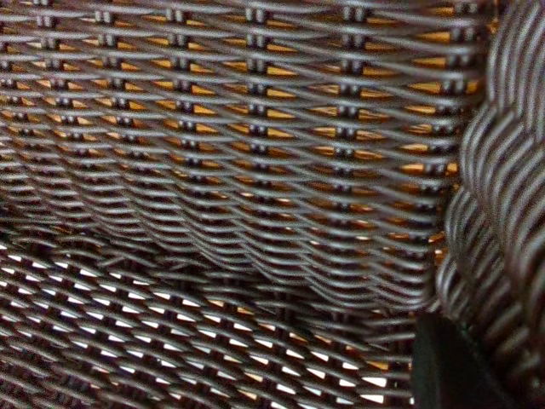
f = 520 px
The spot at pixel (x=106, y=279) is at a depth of 0.23 m.
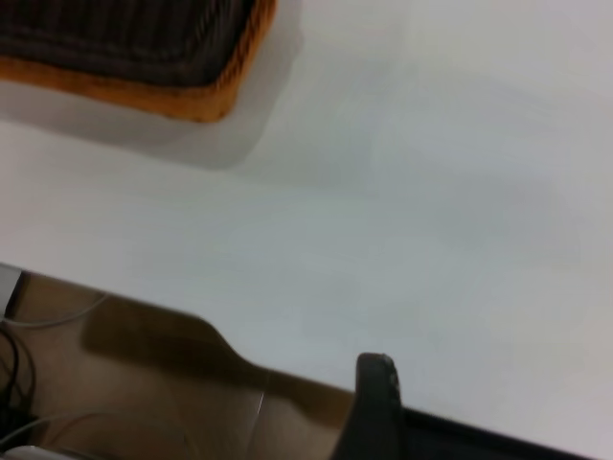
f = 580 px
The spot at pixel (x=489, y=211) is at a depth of 0.48 m.
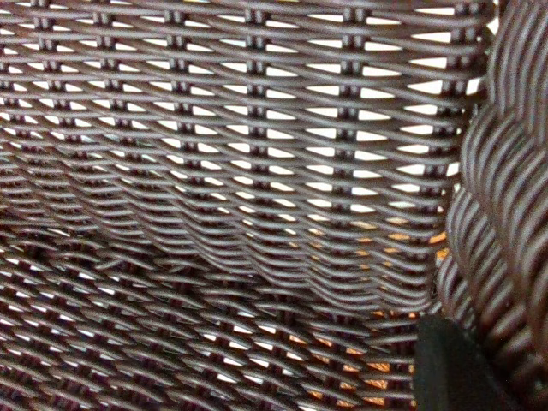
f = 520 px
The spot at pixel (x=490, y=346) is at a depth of 0.11 m.
